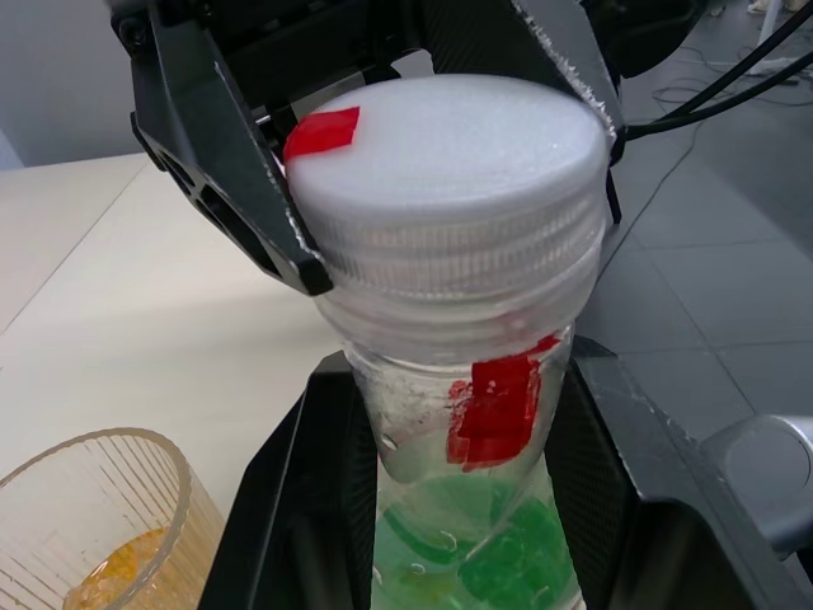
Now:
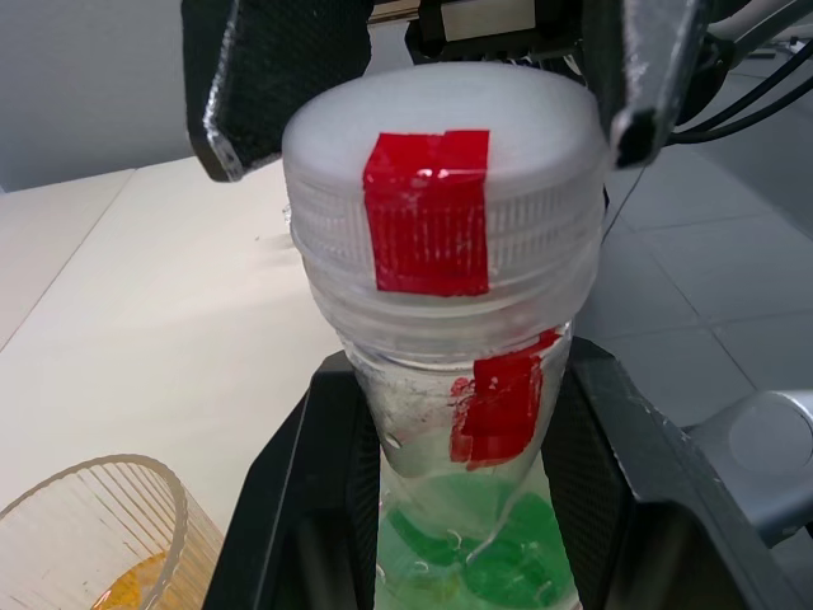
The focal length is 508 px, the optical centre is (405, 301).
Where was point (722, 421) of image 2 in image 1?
[721, 441]
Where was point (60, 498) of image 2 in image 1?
[65, 466]
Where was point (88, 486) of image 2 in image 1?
[93, 456]
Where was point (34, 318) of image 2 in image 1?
[45, 292]
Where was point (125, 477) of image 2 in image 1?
[130, 450]
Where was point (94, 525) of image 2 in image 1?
[96, 495]
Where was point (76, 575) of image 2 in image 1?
[76, 543]
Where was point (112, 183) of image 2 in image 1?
[129, 165]
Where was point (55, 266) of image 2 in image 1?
[68, 242]
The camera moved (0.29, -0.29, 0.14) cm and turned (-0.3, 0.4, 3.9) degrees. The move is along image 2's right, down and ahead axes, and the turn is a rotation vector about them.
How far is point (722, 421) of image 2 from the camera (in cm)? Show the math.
Match in image 1: (721, 441)
Lens distortion: small
With the camera's turn undone = (721, 441) rotated by (0.3, -0.4, -3.9) degrees = (724, 416)
Parallax in y = 416 - 421 = -5 px, too small to triangulate
Depth ≈ 37.3 cm
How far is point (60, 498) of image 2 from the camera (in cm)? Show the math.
Match in image 1: (65, 466)
Lens distortion: small
With the camera's turn undone = (65, 466) rotated by (0.3, -0.4, -3.9) degrees = (72, 487)
Parallax in x = 72 - 60 = 12 px
Pixels from centre = 72 - 405 = -333 px
Depth = (focal length · move right - pixels from centre · move ahead) / parallax = (508 · 0.29 - (-333) · 0.14) / 12 = (147.32 - (-46.62)) / 12 = 193.94 / 12 = 16.2 cm
